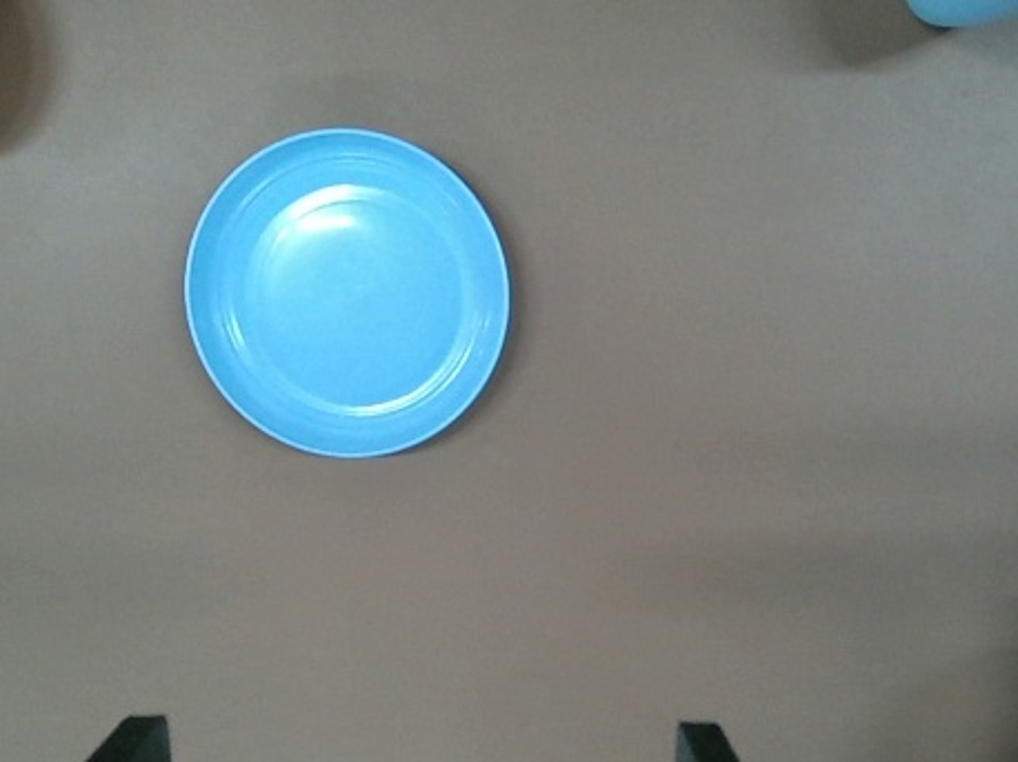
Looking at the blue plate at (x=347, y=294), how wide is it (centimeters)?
About 19.9 centimeters.
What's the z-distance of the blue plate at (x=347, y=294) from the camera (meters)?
Maybe 0.539 meters.
